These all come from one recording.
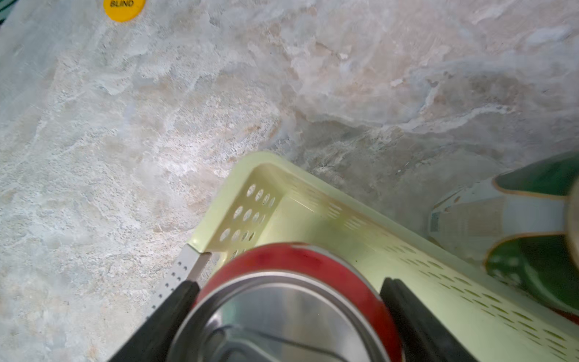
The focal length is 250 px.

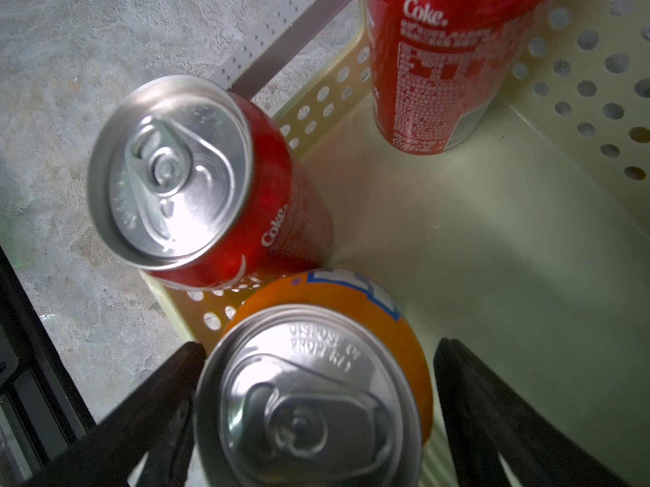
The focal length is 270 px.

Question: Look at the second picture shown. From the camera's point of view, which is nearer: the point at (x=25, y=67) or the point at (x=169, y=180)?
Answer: the point at (x=169, y=180)

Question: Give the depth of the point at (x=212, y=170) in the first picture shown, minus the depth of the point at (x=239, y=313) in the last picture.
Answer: 6.2 in

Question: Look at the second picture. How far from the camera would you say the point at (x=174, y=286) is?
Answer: 3.5 in

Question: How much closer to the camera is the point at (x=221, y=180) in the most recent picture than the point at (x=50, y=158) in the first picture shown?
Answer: 6.9 in

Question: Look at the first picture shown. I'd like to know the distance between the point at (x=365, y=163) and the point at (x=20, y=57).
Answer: 16.3 in

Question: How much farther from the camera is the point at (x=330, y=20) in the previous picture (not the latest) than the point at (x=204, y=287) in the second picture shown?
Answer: 6.7 in

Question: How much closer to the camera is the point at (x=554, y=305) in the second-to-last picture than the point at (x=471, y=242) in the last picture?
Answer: 2.8 in

